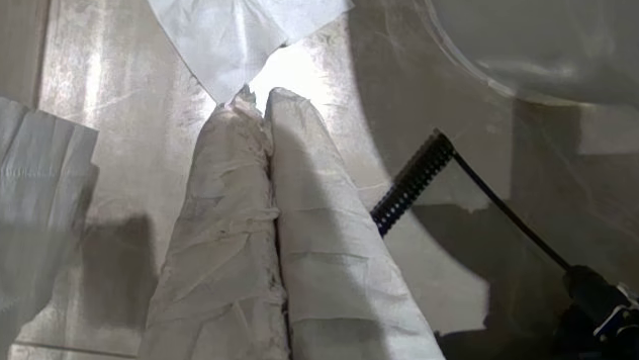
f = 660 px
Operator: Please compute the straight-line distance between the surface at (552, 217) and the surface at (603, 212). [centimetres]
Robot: It's about 4.8 cm.
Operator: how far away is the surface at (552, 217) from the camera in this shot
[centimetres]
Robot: 67.5 cm or so.
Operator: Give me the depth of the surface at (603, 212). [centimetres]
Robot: I'd estimate 68.2 cm.
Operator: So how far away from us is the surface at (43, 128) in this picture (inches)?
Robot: Somewhere near 9.7 in.
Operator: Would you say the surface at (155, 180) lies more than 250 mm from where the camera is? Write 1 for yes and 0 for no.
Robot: 1
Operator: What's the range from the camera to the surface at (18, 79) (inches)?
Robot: Around 20.8 in.
